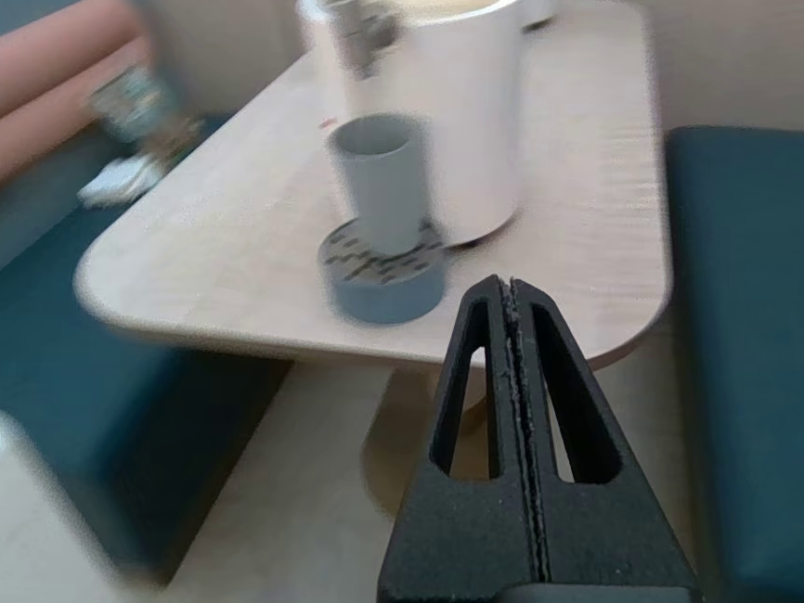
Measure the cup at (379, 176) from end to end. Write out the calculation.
Real size ≈ 12.8 cm
Endpoints: (374, 114), (387, 255)
Size in the image = sqrt((387 - 374)^2 + (255 - 114)^2) = 142 px
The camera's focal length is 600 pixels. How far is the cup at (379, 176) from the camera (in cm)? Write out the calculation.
Distance from the camera = focal length * real size / size in the image = 600 * 12.8 / 142 = 54.1 cm
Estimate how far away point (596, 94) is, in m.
0.927
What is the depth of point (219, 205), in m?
0.752
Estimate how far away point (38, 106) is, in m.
1.237
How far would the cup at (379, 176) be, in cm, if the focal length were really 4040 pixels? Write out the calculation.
Distance from the camera = focal length * real size / size in the image = 4040 * 12.8 / 142 = 364.2 cm
